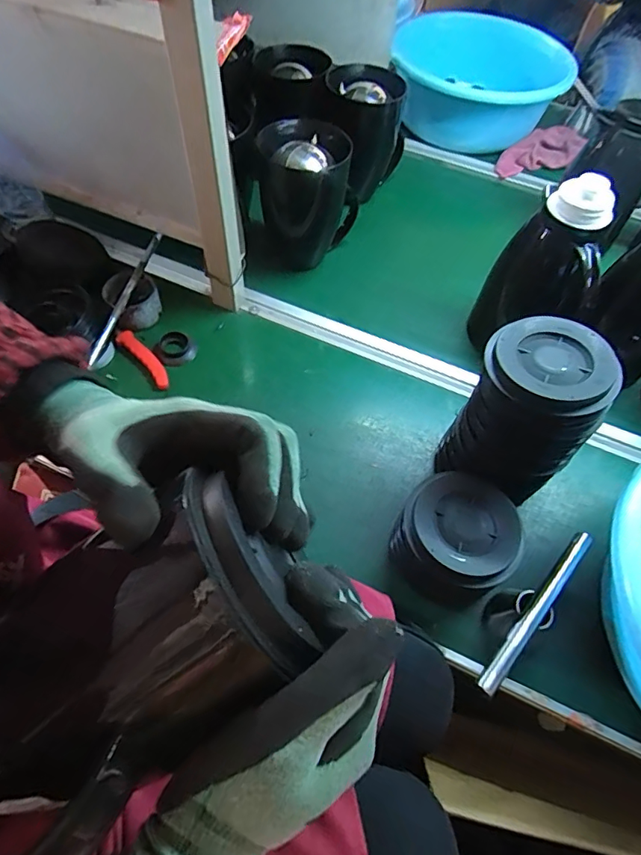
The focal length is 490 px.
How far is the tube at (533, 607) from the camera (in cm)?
47.4
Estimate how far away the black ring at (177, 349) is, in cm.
69.7
